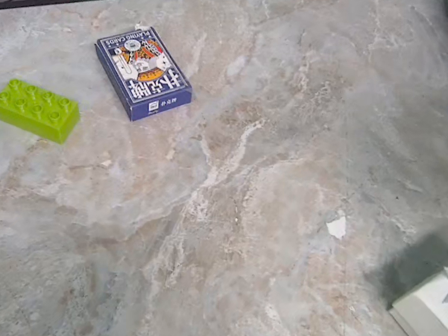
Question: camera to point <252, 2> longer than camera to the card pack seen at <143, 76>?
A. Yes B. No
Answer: A. Yes

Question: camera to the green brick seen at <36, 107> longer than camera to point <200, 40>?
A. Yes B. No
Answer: B. No

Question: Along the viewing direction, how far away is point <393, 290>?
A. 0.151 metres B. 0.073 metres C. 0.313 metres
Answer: C. 0.313 metres

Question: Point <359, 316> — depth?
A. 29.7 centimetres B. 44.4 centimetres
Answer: A. 29.7 centimetres

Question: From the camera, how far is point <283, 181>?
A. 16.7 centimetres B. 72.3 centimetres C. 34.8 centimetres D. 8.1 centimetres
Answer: C. 34.8 centimetres

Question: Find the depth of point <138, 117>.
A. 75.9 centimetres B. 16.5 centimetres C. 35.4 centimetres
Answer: C. 35.4 centimetres

